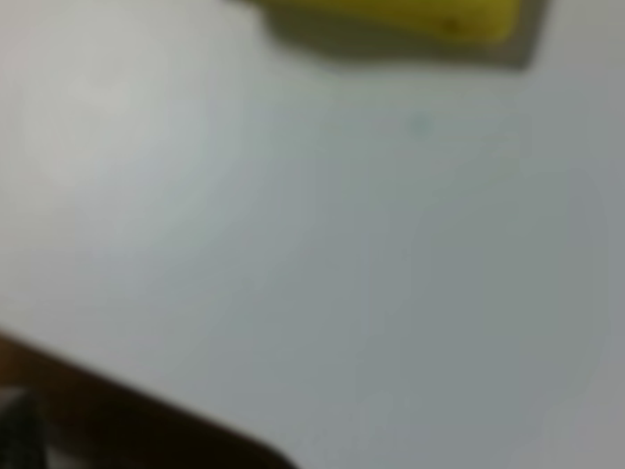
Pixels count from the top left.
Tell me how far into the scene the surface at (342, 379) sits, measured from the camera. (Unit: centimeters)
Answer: ~38.6 cm
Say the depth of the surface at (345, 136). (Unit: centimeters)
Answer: ~40.6 cm
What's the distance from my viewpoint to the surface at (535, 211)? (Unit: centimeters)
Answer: ~38.5 cm
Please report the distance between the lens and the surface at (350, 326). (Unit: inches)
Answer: ~15.3 in
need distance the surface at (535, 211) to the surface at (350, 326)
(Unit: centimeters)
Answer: ~10.0 cm
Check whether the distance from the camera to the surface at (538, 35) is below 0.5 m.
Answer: yep
